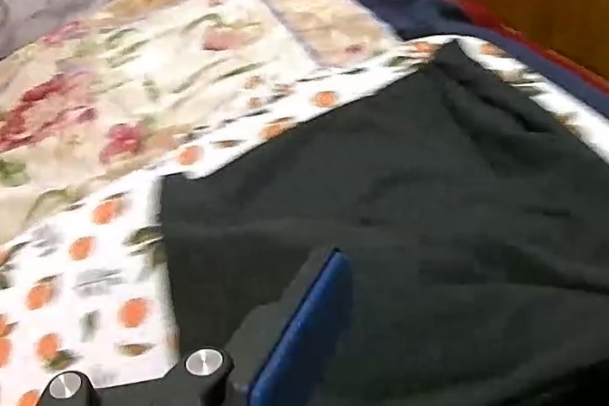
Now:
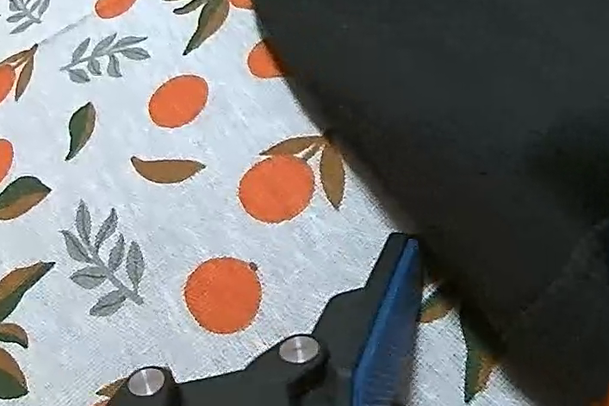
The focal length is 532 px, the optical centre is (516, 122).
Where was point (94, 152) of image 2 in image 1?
out of view
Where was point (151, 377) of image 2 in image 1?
on the gripper
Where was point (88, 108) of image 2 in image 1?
out of view
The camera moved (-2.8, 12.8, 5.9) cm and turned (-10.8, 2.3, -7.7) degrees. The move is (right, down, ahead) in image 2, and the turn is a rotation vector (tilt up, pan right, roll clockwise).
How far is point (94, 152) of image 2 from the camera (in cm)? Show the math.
Same point in image 1: out of view, so can't triangulate
Depth ≈ 12.8 cm
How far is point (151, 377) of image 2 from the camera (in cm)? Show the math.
Same point in image 1: it moves with the camera, so can't triangulate
Depth ≈ 6.6 cm
